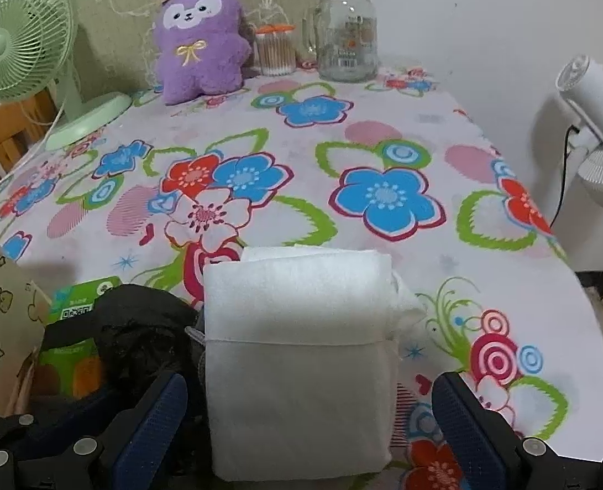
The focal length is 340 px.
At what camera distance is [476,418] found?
0.246 feet

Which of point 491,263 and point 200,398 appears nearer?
point 200,398

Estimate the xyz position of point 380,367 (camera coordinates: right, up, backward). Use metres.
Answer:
(0.027, -0.041, -0.109)

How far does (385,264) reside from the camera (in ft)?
0.390

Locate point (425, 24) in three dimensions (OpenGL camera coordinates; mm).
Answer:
(204, 381, -462)

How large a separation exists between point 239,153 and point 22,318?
0.223 meters

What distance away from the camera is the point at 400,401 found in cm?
13.4

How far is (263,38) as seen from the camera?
1.354ft

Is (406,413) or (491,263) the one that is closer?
(406,413)

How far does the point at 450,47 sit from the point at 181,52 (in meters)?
0.437

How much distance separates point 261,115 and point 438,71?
37.0cm

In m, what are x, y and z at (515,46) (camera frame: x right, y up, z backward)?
(0.384, 0.380, -0.457)

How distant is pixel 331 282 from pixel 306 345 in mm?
23

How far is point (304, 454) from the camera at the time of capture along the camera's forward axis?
0.103 meters

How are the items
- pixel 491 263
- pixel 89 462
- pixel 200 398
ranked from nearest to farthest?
pixel 89 462
pixel 200 398
pixel 491 263

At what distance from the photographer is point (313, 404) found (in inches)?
4.12

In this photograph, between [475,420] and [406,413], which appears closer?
[475,420]

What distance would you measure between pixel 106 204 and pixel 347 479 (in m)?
0.287

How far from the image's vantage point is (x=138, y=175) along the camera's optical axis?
29.8 cm

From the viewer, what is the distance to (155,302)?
14.5 centimetres

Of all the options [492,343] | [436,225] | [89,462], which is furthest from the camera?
[436,225]

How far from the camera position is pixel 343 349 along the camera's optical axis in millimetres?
108

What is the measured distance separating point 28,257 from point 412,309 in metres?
0.317
